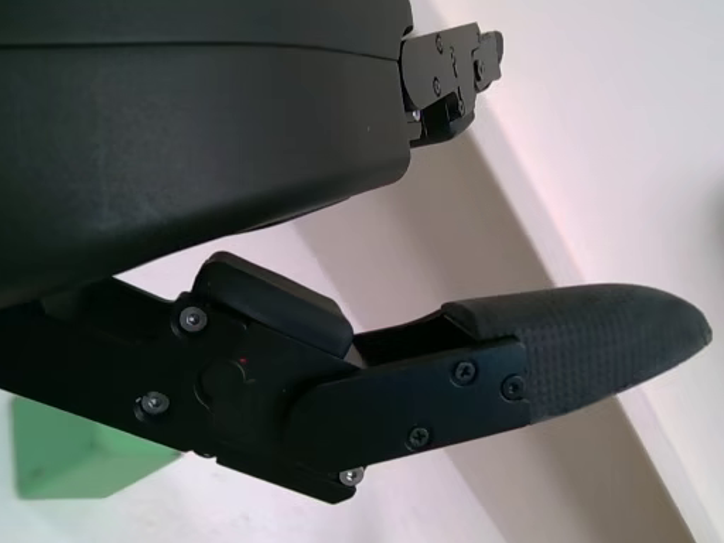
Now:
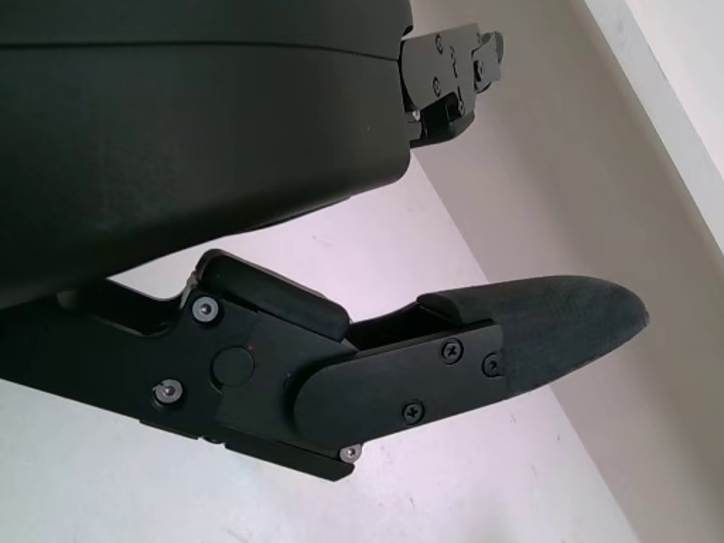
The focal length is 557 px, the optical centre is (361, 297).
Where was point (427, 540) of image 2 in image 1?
out of view
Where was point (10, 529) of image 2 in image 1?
out of view
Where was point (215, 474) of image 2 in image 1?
out of view
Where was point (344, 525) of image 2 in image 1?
out of view
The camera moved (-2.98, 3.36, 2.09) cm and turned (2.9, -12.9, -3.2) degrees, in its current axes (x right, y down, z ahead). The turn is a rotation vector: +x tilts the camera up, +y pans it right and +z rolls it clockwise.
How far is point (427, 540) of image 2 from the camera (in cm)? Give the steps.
In image 1: out of view, so can't triangulate
Depth by eye ≈ 30.4 cm
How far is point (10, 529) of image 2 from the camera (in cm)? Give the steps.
In image 1: out of view, so can't triangulate
Depth by eye ≈ 15.2 cm
